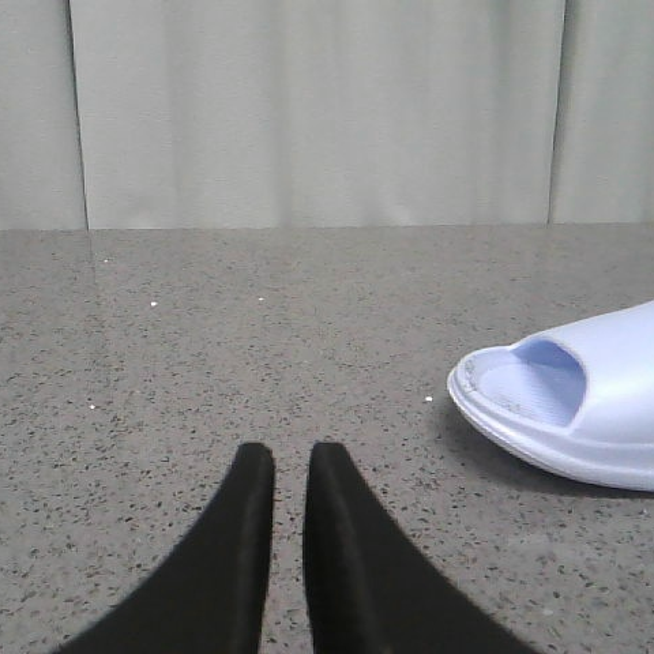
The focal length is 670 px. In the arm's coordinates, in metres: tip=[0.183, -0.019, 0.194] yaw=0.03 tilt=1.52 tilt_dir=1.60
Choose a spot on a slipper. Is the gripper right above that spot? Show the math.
Slipper: pixel (611, 398)
Where the gripper would land: below the image
Error right in the image ≈ 0.124 m
Error up in the image ≈ 0.125 m
Image right, in the arm's axes = (cos(yaw), sin(yaw)) = (cos(0.03), sin(0.03)) = (1.000, 0.030)
Image up, in the arm's axes = (-sin(yaw), cos(yaw)) = (-0.030, 1.000)
Move = error right * image right + error up * image up = 0.124 * (1.000, 0.030) + 0.125 * (-0.030, 1.000) = (0.120, 0.129) m
New position = tip + move = (0.183, -0.019) + (0.120, 0.129) = (0.303, 0.110) m
Length of the move = sqrt(0.120^2 + 0.129^2) = 0.176 m
Lined up (within 0.02 m)? 0.176 >= 0.02, so no
